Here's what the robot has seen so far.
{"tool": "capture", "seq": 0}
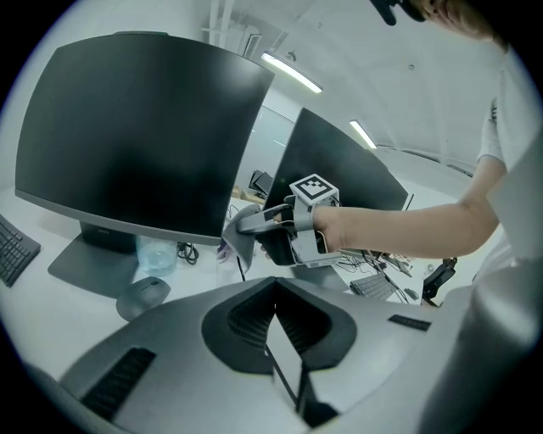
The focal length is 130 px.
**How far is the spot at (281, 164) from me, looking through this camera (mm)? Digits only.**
270

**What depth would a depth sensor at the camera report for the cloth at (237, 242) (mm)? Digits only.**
224

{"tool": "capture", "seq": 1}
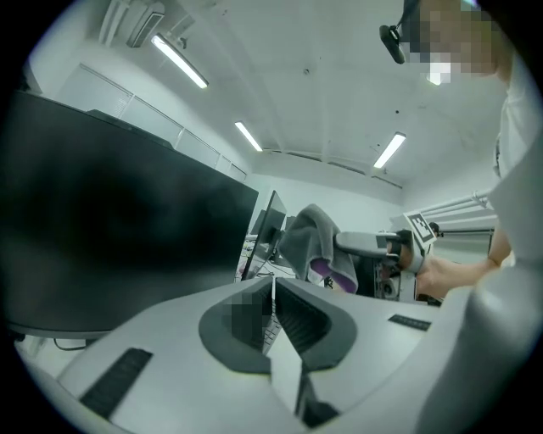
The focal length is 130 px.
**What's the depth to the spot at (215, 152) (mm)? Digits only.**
2977

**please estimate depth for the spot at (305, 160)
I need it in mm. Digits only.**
4253

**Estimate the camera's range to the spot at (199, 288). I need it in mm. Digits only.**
225

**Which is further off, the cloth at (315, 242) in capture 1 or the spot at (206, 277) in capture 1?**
spot at (206, 277) in capture 1

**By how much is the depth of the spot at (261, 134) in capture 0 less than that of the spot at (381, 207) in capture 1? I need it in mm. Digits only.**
964

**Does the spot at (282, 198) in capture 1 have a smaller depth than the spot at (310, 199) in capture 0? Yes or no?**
No

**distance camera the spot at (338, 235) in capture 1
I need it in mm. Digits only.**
173

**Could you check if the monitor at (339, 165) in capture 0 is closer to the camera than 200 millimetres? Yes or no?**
No

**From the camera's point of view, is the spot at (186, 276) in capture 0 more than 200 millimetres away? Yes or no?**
Yes

